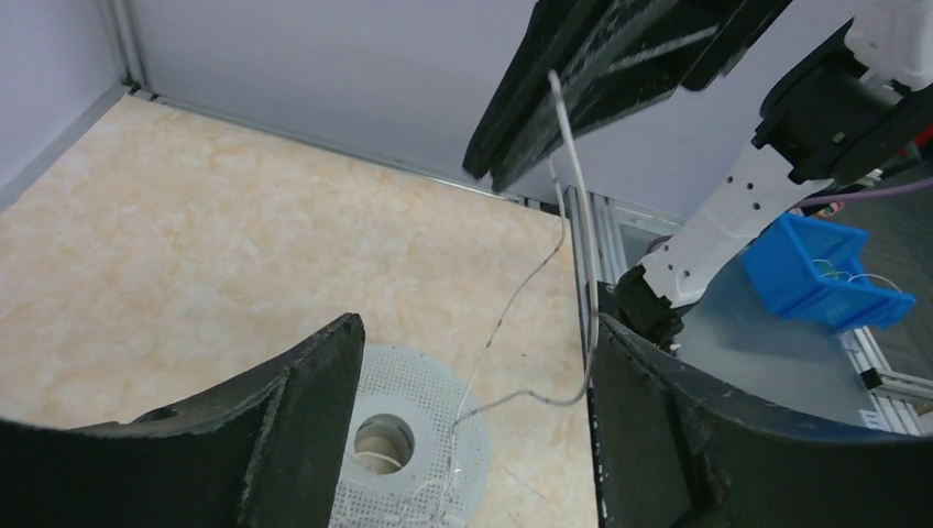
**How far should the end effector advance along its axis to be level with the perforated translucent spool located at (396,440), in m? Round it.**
Around 0.09 meters.

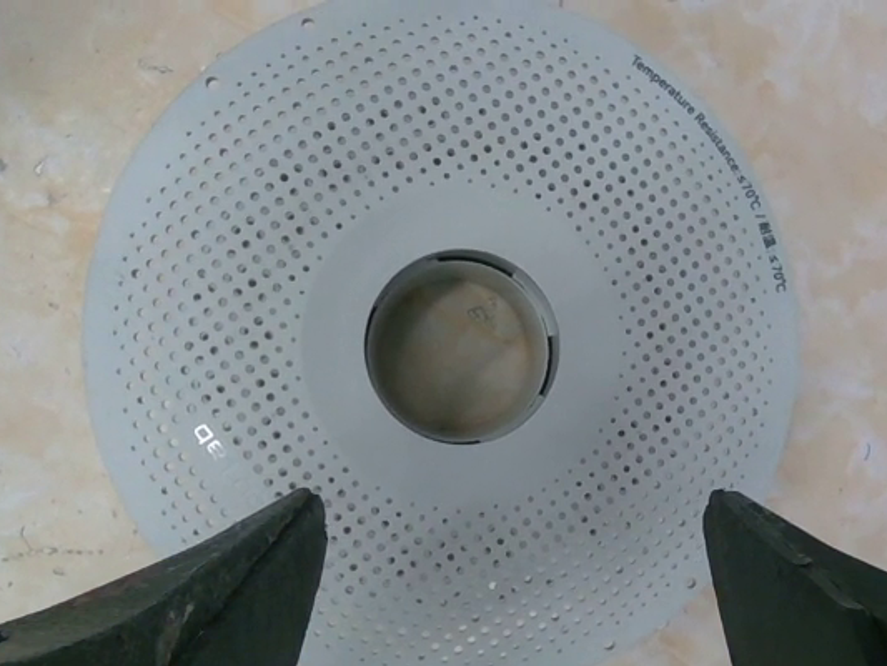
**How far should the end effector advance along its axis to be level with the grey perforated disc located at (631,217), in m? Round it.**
Around 0.09 meters.

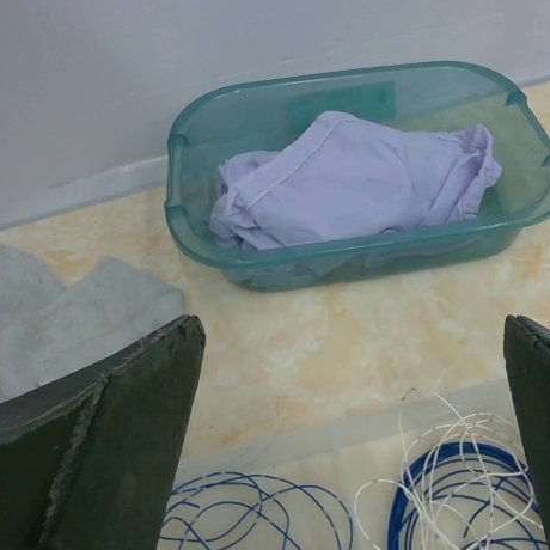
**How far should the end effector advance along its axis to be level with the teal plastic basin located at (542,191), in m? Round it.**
Around 0.28 meters.

